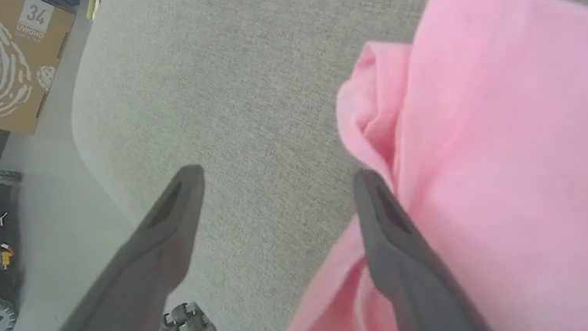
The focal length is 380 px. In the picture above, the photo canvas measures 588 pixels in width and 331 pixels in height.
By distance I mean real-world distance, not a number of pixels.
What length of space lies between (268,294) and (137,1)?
27.3 centimetres

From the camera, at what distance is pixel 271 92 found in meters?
0.190

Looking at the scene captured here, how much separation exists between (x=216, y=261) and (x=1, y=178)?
1873mm

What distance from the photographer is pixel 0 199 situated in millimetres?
1525

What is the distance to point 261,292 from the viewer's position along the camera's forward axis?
0.587 ft

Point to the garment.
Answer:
(543,174)

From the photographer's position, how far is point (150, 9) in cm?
29.3

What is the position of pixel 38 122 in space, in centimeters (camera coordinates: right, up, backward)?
(-104.3, 17.3, -145.6)

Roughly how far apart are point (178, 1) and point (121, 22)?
9.4 centimetres

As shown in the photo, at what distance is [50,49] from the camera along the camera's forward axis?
1347 millimetres

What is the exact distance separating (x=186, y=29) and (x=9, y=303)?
164.5cm

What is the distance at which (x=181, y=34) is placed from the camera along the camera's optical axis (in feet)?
0.834

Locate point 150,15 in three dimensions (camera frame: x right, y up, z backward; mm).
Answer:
(-116, 121, -291)

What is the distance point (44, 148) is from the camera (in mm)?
1401

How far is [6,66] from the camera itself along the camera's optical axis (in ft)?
4.238
